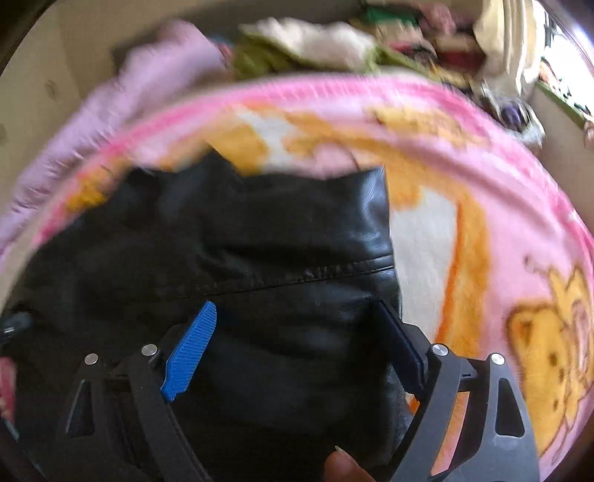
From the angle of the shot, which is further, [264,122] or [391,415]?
[264,122]

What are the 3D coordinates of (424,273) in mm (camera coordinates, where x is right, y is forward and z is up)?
(92, 143, -21)

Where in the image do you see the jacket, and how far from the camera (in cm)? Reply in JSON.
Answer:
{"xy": [241, 252], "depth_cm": 13.2}

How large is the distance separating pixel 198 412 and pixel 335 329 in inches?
3.50

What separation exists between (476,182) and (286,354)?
0.254 metres

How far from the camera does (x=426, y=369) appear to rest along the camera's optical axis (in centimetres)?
6.0

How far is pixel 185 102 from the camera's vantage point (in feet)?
1.833

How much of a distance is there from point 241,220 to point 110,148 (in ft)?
1.664

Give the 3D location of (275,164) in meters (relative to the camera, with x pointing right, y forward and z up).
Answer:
(-0.021, 0.238, 0.086)

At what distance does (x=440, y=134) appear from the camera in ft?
0.851

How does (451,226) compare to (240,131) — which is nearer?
(451,226)

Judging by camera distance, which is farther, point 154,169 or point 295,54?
point 295,54

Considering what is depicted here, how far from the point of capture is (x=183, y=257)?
138 millimetres

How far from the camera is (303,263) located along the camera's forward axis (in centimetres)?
11.9

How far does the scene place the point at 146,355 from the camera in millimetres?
61

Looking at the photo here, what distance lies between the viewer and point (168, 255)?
141 millimetres

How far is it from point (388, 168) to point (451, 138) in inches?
6.36

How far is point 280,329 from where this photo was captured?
106mm
